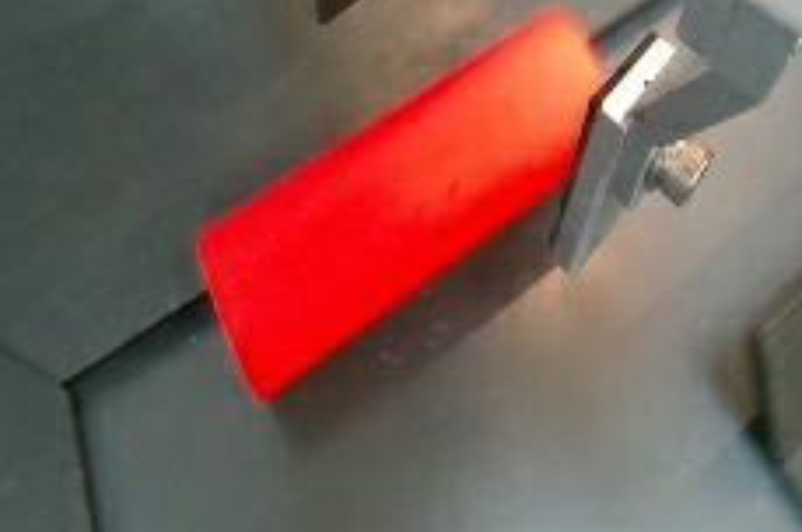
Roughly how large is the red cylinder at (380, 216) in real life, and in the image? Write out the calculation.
Real size ≈ 14.8 cm
Opposite edges: (223, 321), (599, 71)
Size in the image = √((599 - 223)² + (321 - 71)²) = 452 px
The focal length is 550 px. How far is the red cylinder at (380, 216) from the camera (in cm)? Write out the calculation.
Distance = focal length · real size / size in the image = 550 · 14.8 / 452 = 18.0 cm
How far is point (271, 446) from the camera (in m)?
0.195
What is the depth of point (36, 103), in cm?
18.9
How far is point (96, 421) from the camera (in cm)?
20.1
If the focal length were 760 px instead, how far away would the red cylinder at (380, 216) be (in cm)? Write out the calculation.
Distance = focal length · real size / size in the image = 760 · 14.8 / 452 = 24.9 cm
